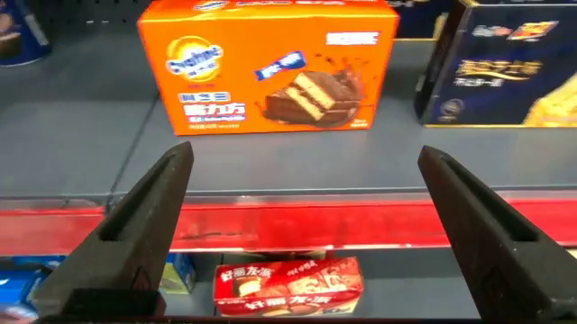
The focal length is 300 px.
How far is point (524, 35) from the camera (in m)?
0.21
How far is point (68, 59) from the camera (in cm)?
36.1
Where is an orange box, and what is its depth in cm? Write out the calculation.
Pixel: (270, 62)
Opposite edges: (151, 68), (385, 68)
Size in pixels = 385 - 151 = 234 px
True size ≈ 17.2 cm
Depth = focal length * true size / size in pixels = 300 * 17.2 / 234 = 22.1 cm
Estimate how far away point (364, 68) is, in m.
0.22
